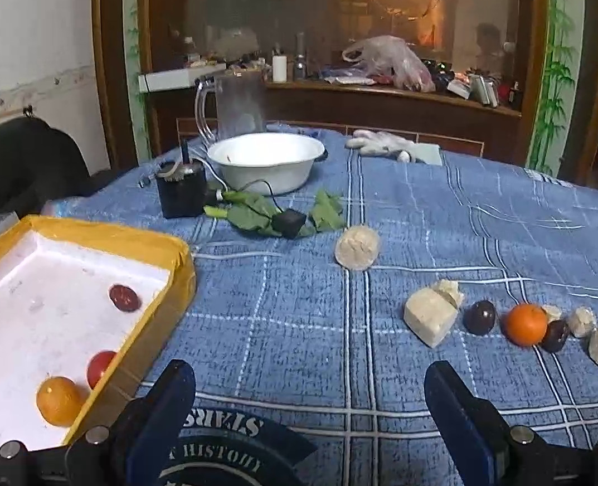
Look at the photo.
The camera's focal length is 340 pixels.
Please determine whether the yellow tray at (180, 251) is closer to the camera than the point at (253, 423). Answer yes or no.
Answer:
no
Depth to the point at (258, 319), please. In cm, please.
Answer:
24.7
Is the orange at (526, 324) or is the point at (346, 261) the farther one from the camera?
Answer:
point at (346, 261)
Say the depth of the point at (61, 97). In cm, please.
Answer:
111.5
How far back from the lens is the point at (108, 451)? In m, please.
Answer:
0.060
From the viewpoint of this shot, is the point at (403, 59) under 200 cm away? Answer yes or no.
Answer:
yes
